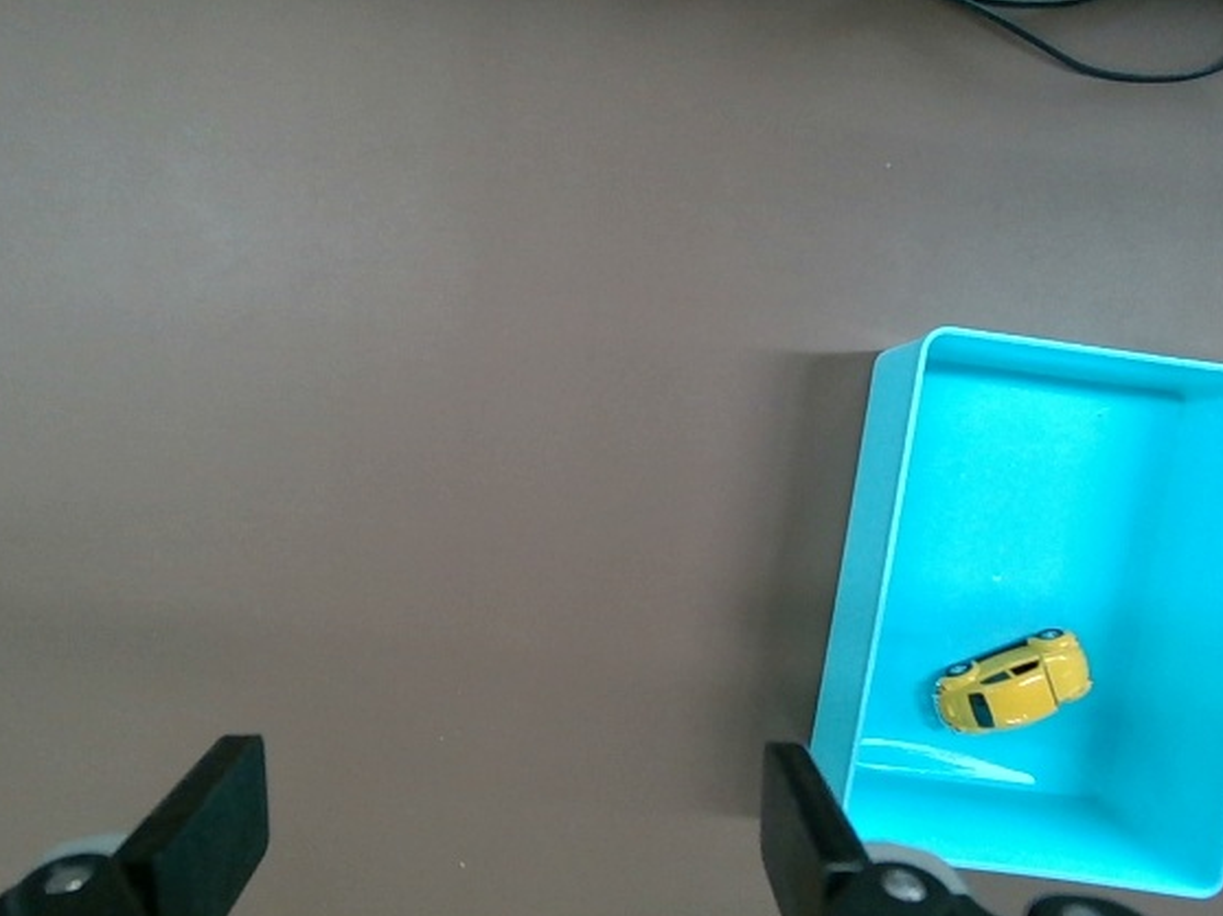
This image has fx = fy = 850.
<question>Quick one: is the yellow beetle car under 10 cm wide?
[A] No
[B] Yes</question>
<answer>[B]</answer>
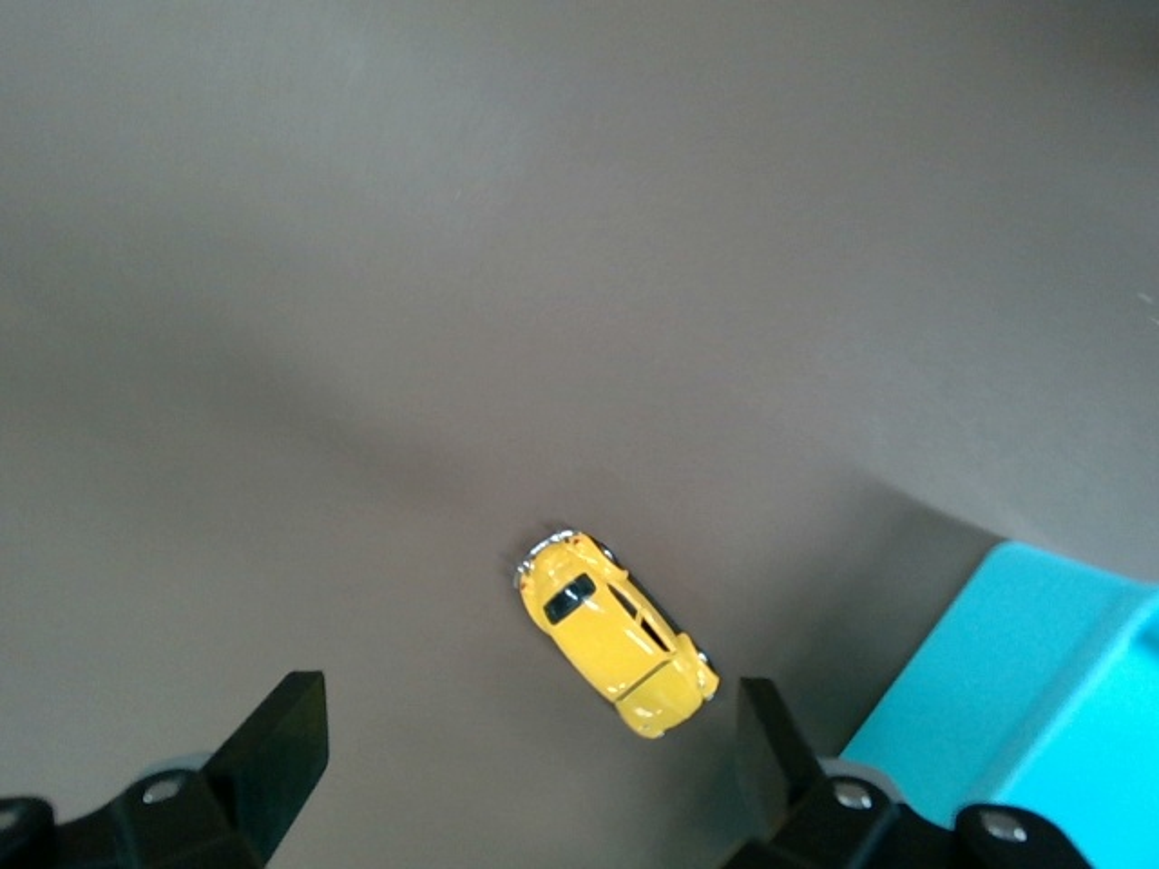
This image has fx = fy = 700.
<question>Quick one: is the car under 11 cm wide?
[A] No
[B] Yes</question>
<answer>[B]</answer>
